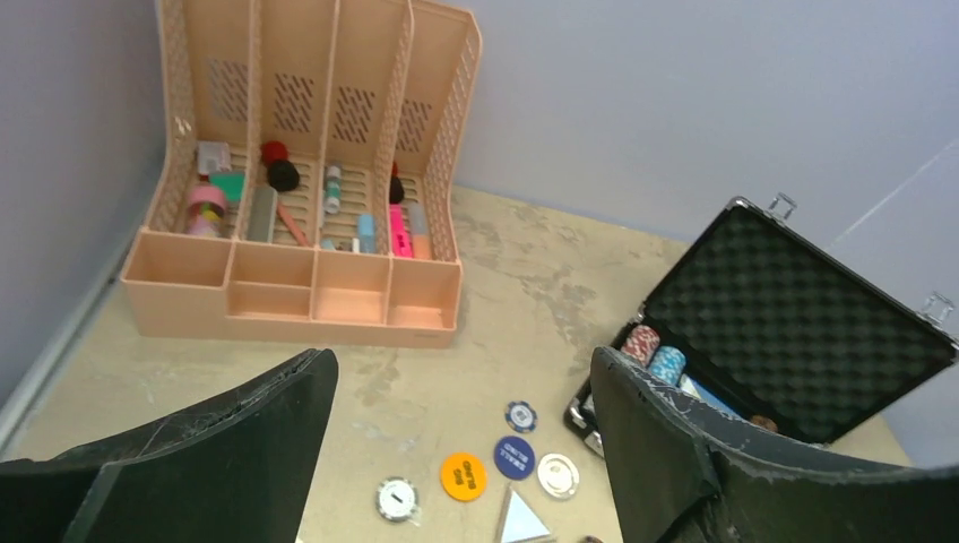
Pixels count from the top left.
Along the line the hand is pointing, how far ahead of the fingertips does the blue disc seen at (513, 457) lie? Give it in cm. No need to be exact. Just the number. 13
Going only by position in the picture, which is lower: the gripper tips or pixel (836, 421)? pixel (836, 421)
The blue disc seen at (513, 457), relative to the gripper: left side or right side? right
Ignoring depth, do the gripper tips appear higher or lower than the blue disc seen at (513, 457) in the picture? higher
